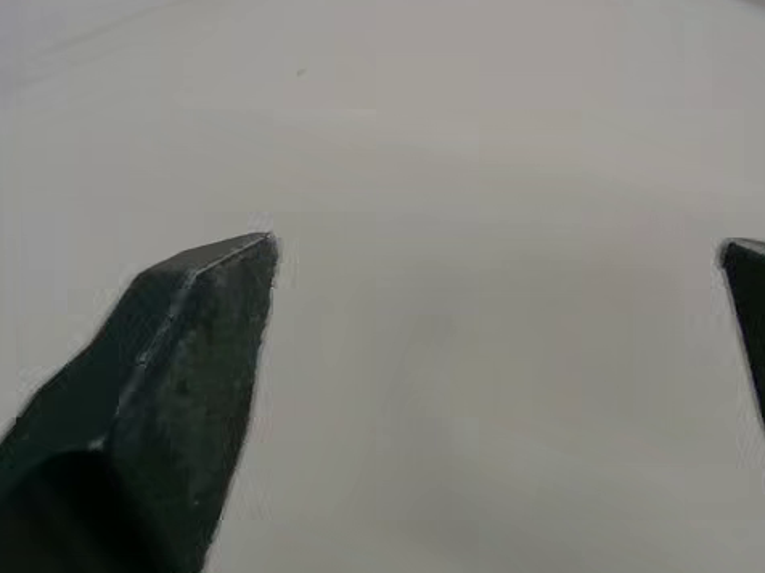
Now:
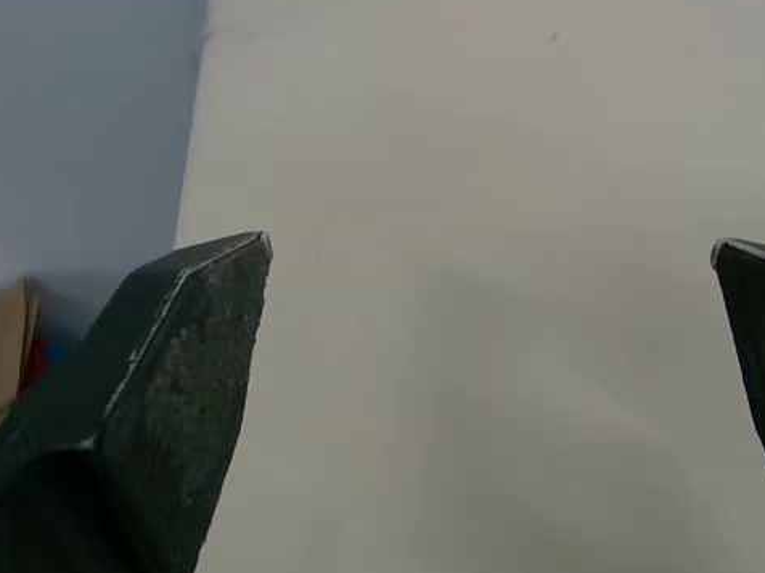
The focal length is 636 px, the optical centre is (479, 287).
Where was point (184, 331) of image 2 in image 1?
on the gripper
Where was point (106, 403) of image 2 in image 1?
on the gripper
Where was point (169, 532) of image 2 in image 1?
on the gripper
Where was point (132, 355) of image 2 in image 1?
on the gripper
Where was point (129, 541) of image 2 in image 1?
on the gripper
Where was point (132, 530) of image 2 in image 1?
on the gripper
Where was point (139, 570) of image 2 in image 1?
on the gripper
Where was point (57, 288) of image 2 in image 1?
out of view
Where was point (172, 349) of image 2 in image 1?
on the gripper
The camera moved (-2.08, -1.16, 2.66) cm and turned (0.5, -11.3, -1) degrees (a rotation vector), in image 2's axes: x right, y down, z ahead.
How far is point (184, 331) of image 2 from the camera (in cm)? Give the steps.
Same point in image 1: it moves with the camera, so can't triangulate
Depth by eye ≈ 6.8 cm
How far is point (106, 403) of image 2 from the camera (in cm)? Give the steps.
Same point in image 1: it moves with the camera, so can't triangulate
Depth by eye ≈ 5.7 cm
